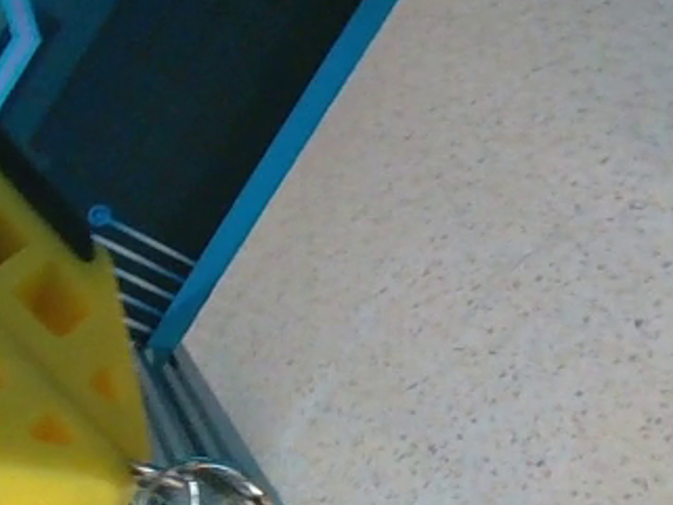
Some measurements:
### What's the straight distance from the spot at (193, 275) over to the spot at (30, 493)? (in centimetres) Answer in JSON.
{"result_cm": 65}

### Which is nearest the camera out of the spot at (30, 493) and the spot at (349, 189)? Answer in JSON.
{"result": "spot at (30, 493)"}

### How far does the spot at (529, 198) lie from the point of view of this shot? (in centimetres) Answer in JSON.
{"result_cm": 44}

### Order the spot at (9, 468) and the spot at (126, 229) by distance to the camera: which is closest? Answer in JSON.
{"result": "spot at (9, 468)"}

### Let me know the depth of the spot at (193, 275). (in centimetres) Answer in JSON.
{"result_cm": 75}

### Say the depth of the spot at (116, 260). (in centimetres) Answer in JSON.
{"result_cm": 73}

